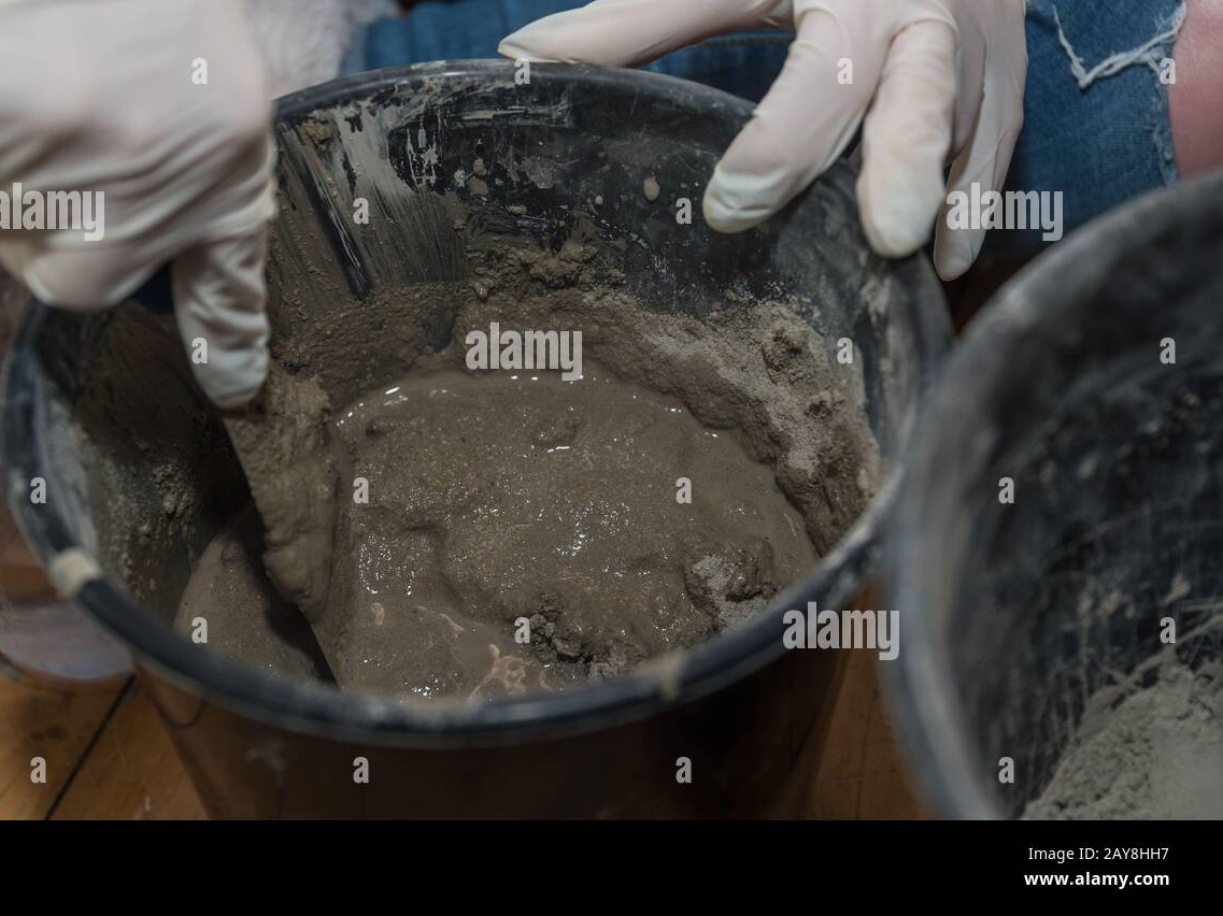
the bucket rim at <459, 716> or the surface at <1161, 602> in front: the bucket rim at <459, 716>
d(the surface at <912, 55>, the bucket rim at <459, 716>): 28.7 cm
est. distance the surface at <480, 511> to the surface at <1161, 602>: 24.9 cm
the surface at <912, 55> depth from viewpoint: 64.0 cm
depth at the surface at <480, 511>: 71.7 cm
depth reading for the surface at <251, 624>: 69.8 cm
